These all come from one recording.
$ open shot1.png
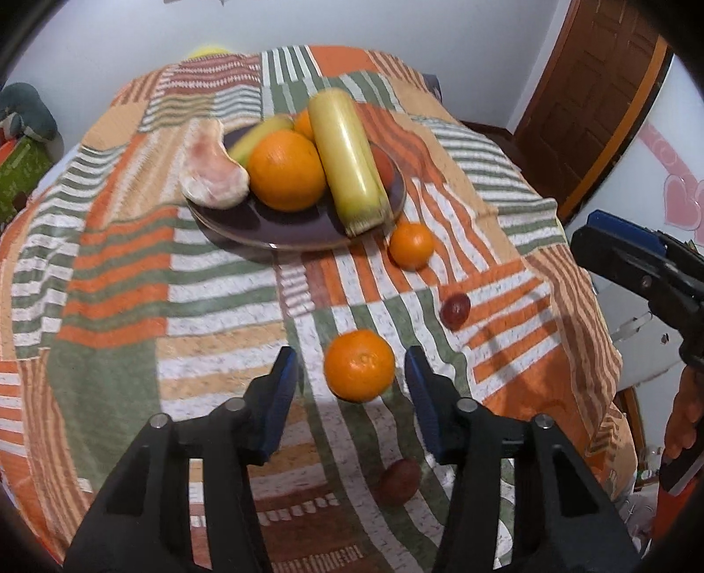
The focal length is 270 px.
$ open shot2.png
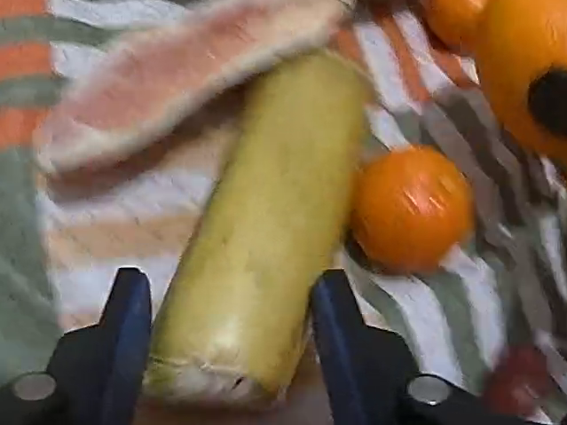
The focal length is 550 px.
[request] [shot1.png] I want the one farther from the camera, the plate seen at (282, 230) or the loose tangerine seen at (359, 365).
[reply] plate
